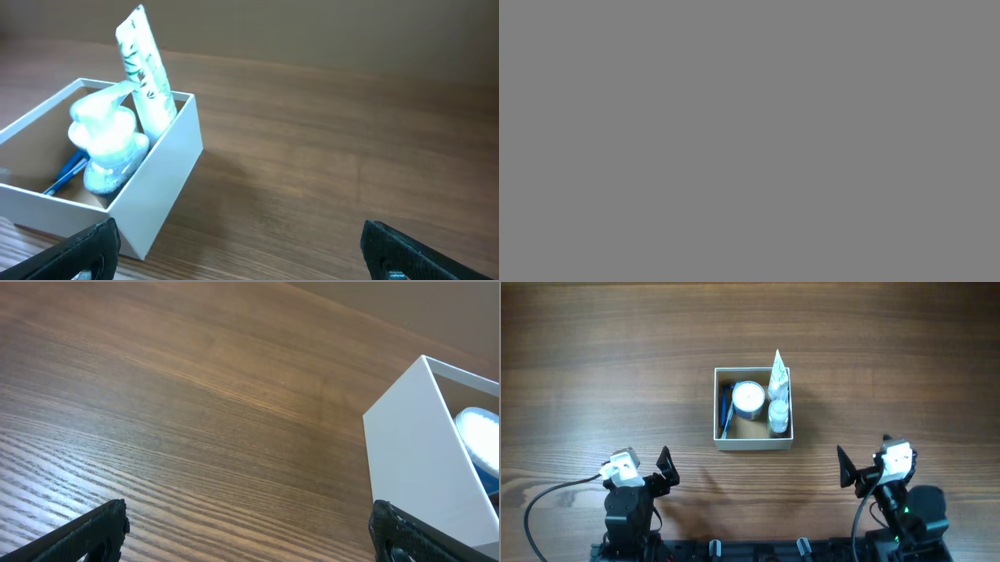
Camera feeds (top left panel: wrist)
**Is the box near 156,186 positioned to the left or right of the gripper in this frame?**
Left

**Would the box near 156,186 remain out ahead of the end effector after it moves 30 centimetres forward? (Y/N)**
N

